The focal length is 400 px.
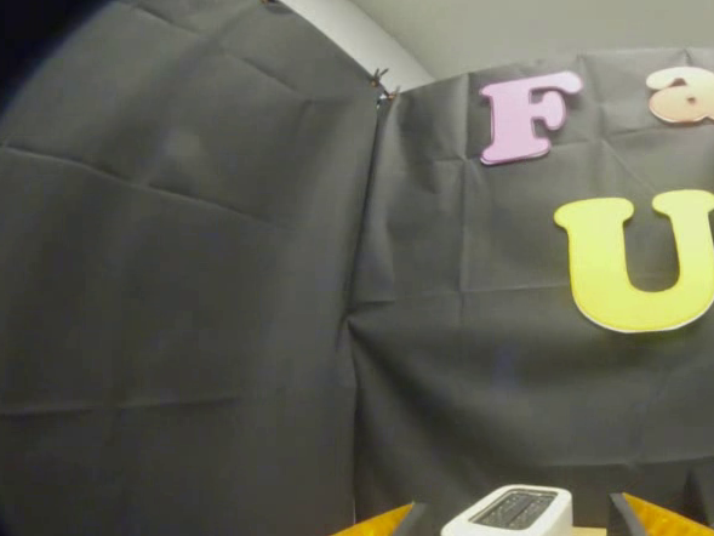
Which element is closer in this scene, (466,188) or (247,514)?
(247,514)

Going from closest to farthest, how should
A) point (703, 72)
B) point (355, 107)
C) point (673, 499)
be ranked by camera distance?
point (673, 499) → point (703, 72) → point (355, 107)

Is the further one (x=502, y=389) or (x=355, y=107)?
(x=355, y=107)

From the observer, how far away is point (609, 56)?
94.8cm

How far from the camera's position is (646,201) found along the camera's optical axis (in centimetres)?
69.5

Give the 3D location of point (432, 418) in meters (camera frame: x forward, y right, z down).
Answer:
(0.829, 0.159, 0.397)

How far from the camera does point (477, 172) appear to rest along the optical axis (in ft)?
3.458

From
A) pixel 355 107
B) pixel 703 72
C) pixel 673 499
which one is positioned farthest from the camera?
pixel 355 107

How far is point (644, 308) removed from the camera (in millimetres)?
610

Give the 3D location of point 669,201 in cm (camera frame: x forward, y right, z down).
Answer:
(64.6, 66.3, -20.2)

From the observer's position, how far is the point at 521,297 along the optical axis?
799 millimetres

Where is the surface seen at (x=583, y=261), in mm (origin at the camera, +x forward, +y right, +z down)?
(737, 484, -28)

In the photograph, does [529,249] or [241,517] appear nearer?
[241,517]

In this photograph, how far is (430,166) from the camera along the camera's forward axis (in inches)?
45.75

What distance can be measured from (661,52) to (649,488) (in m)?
1.469

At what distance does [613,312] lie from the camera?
650mm

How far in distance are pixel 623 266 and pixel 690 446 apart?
46.5 cm

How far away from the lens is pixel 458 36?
8.334 ft

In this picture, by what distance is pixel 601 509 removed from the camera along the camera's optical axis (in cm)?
53.3

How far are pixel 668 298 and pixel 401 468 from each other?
77.4cm

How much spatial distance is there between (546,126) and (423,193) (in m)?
0.425

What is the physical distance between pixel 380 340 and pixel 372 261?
25.3 centimetres

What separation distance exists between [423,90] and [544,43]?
179.2 centimetres
